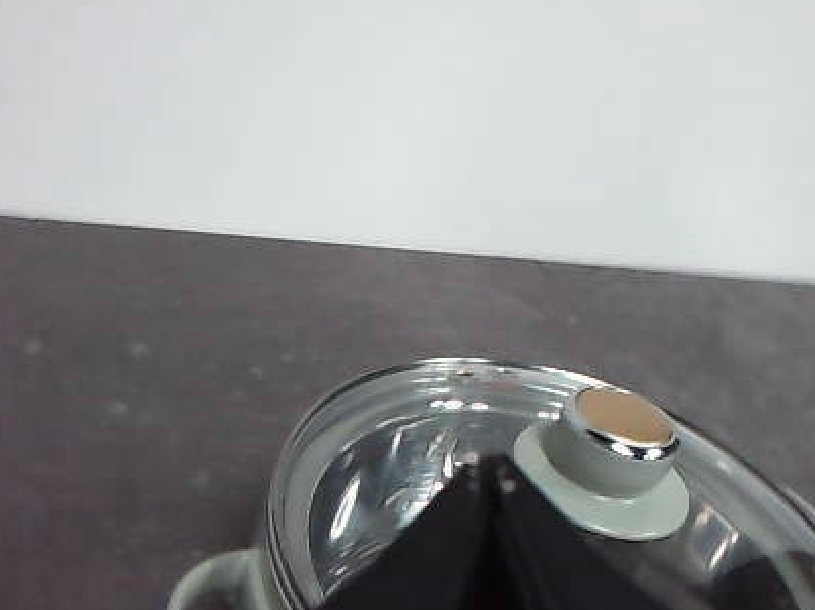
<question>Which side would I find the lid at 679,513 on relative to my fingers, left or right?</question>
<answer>right</answer>
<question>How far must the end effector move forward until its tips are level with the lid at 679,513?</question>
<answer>~16.9 cm</answer>
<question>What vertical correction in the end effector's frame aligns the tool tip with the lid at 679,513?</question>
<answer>11.6 cm down</answer>
